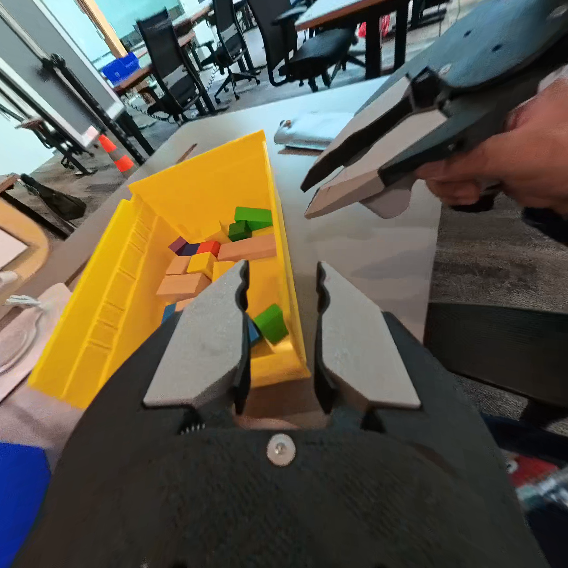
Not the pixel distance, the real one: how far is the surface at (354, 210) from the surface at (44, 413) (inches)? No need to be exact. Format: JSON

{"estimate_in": 19}

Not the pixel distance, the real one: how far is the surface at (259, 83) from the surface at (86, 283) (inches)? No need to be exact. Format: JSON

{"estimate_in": 164}

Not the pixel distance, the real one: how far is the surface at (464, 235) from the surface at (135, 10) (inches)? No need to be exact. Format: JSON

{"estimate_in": 294}

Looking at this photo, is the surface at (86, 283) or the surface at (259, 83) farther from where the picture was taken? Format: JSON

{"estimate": "surface at (259, 83)"}

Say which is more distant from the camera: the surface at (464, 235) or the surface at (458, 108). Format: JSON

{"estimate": "surface at (464, 235)"}

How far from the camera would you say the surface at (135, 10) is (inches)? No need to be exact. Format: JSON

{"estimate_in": 188}

